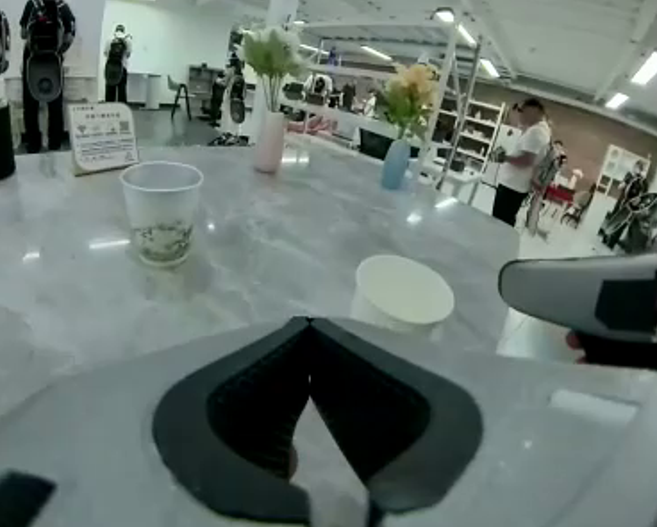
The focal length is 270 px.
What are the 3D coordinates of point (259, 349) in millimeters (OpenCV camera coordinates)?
(-22, 29, 89)

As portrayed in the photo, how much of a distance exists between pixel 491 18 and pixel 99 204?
4.775m

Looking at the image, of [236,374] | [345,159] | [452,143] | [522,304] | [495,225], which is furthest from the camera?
[452,143]

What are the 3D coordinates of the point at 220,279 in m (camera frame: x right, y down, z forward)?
(-0.103, 0.019, 0.255)

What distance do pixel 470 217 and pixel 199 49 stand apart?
5.442 metres

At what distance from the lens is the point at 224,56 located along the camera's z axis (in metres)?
3.878

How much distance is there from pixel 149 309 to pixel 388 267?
0.641 feet

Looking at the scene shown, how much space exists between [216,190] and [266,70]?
265mm

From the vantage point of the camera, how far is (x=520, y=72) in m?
4.258

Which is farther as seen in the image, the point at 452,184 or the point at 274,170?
the point at 452,184

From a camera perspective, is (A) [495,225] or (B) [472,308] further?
(A) [495,225]

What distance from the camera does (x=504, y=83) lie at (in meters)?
4.348

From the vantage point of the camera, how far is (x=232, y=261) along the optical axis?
0.281 meters

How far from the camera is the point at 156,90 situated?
3558mm

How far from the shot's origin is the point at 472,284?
1.145 feet

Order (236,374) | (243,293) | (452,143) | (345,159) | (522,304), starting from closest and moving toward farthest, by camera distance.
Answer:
(236,374), (522,304), (243,293), (345,159), (452,143)

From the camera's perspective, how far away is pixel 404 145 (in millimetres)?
563

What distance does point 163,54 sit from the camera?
10.612ft

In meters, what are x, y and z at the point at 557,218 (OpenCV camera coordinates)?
(3.870, -0.509, 3.828)

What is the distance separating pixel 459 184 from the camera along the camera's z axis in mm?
2279

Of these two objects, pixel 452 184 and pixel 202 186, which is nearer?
pixel 202 186

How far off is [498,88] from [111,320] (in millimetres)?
6892

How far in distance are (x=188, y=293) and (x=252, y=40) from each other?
0.443 m
